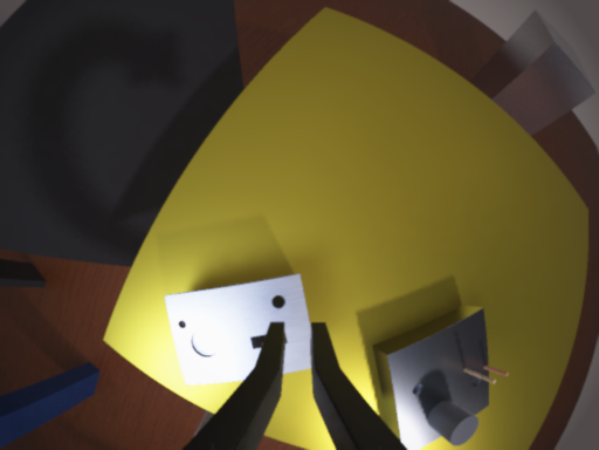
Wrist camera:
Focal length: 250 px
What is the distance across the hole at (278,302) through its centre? Roughly 1.5 centimetres
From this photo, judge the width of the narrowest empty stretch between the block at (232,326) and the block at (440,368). Roughly 9.6 centimetres
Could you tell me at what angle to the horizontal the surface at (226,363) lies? Roughly 0 degrees
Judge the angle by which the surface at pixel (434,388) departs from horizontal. Roughly 0 degrees
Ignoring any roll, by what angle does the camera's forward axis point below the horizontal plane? Roughly 77 degrees
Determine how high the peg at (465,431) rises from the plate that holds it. Roughly 6.5 centimetres
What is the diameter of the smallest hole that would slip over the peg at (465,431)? Roughly 5.2 centimetres
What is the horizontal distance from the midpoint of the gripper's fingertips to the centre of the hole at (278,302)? Roughly 0.8 centimetres
